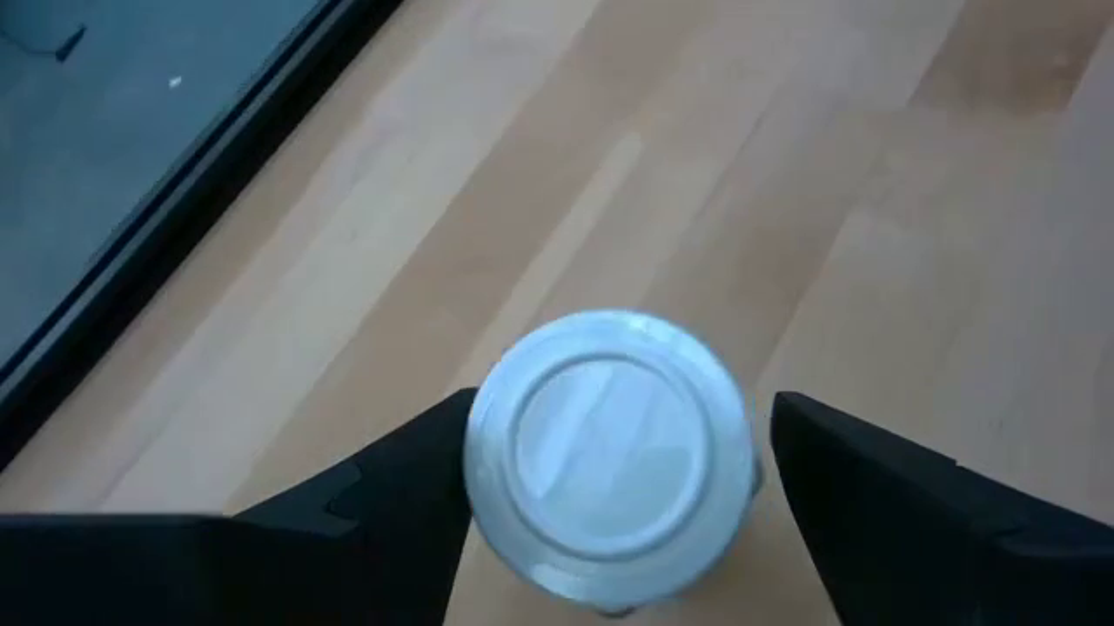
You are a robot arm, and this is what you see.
Planning a pinch grasp on the lid near x=610, y=454: how wide is it, in cm? Number only.
4.4

